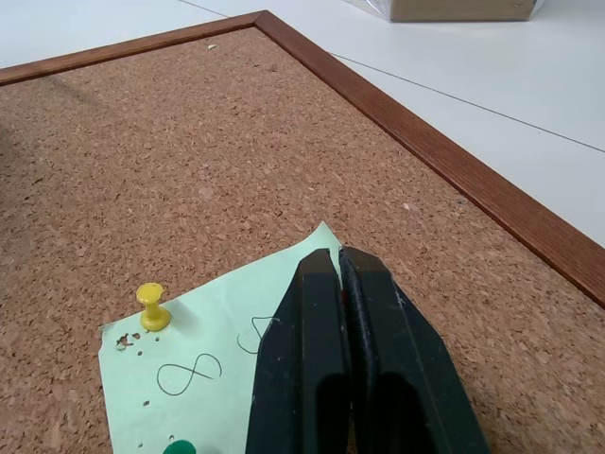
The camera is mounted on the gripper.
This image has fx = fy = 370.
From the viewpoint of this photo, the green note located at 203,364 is 3.8 inches away.
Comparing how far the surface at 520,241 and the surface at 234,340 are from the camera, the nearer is the surface at 234,340.
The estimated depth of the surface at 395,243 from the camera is 4.7 inches.
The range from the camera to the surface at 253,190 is 5.5 inches.
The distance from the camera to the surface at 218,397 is 3.5 inches.
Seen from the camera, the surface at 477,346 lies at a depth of 3.8 inches.
